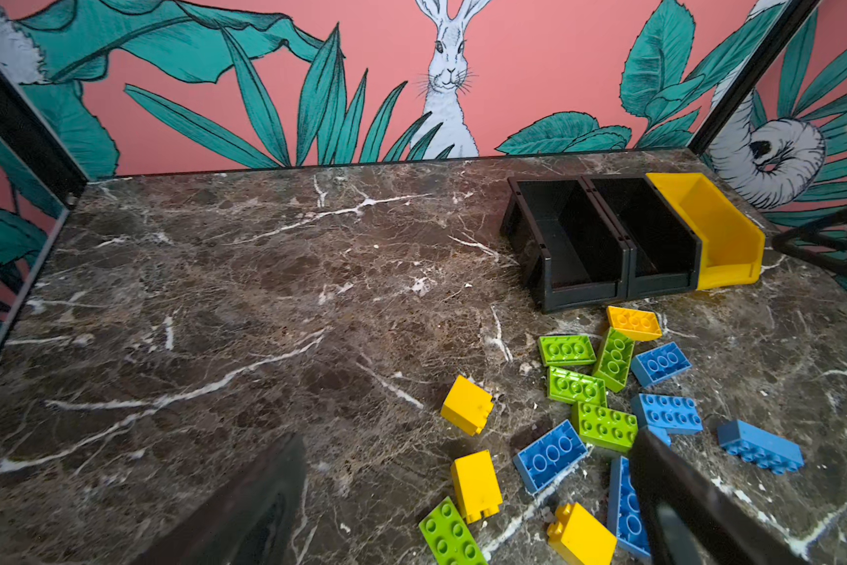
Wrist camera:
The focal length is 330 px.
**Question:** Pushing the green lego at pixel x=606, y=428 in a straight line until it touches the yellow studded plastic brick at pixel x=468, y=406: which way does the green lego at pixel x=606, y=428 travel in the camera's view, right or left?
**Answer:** left

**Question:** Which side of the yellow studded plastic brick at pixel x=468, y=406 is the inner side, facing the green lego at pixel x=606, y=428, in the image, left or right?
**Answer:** right

